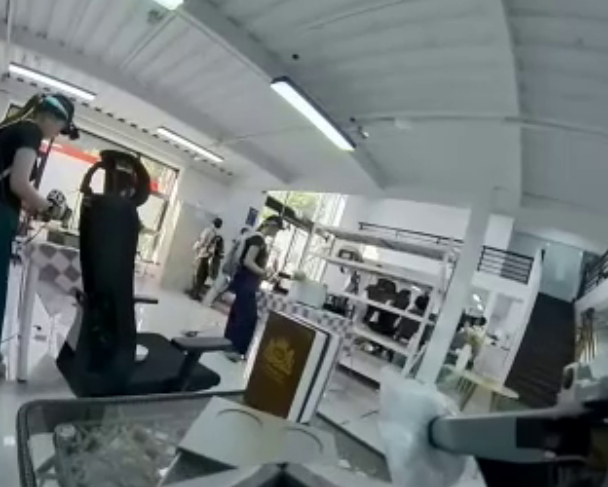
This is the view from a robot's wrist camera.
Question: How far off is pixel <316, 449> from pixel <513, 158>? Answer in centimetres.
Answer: My estimate is 322.9 cm.

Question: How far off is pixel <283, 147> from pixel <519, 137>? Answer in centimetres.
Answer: My estimate is 308.5 cm.

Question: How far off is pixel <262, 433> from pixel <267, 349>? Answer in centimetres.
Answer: My estimate is 22.6 cm.

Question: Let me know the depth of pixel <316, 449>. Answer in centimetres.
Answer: 40.7 cm, roughly.

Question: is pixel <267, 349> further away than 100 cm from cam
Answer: No.

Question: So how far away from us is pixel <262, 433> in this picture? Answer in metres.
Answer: Close to 0.402 m.

